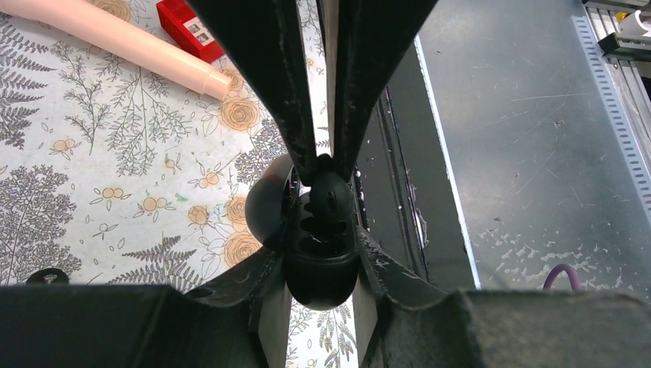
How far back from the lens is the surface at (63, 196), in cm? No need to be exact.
29 centimeters.
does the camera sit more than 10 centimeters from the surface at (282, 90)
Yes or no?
No.
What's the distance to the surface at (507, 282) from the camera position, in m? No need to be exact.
0.39 meters.
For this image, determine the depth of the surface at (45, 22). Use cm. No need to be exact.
30 centimeters.
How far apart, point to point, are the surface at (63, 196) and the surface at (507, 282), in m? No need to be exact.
0.47 meters.
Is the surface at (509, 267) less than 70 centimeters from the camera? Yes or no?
Yes.
